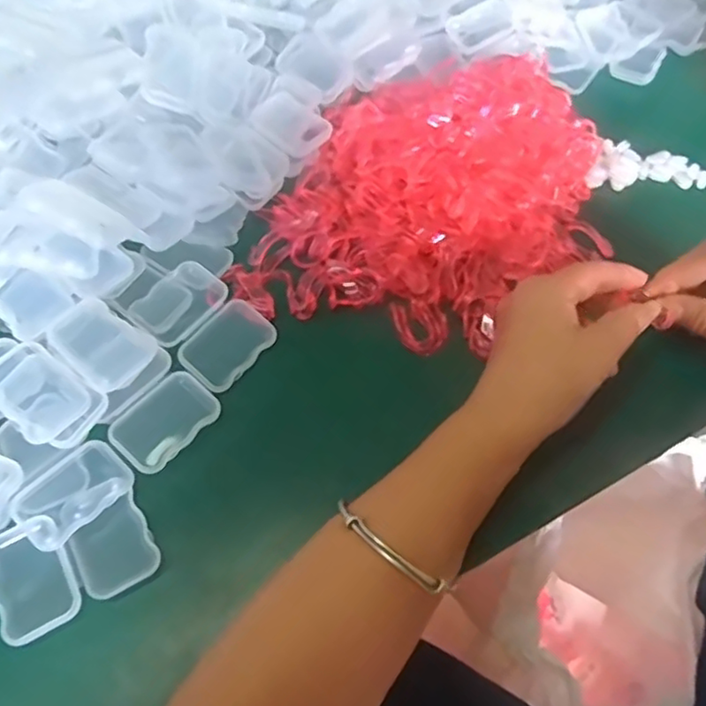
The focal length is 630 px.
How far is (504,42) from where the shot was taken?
52.7 cm

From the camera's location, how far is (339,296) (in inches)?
15.57

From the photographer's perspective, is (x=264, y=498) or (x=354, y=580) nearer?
(x=354, y=580)

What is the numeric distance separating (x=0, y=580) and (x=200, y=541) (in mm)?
94

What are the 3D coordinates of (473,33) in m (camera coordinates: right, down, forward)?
(0.103, -0.275, 0.537)

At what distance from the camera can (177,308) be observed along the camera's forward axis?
0.39 metres

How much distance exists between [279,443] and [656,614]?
0.48m

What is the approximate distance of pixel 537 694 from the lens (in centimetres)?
48.6

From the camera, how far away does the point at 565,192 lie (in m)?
0.43

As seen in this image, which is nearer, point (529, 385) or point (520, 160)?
point (529, 385)

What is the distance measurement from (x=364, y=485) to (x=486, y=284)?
0.482ft

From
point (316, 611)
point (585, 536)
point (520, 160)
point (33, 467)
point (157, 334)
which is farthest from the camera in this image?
point (585, 536)

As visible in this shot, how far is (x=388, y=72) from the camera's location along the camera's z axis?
1.592 ft

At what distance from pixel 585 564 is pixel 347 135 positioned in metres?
0.55

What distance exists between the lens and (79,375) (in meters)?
0.34

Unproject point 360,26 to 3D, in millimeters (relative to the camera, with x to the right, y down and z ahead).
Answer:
(6, -263, 503)

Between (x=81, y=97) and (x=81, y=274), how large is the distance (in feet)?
0.41

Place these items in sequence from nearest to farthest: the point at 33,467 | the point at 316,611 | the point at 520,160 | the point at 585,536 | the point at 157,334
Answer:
the point at 316,611
the point at 33,467
the point at 157,334
the point at 520,160
the point at 585,536

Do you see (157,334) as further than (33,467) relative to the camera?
Yes

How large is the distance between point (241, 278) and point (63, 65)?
0.17 meters

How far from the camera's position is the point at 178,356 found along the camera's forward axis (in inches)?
14.10

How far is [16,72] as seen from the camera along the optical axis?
1.228ft

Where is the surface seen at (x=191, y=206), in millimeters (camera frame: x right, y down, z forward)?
(-101, -92, 392)
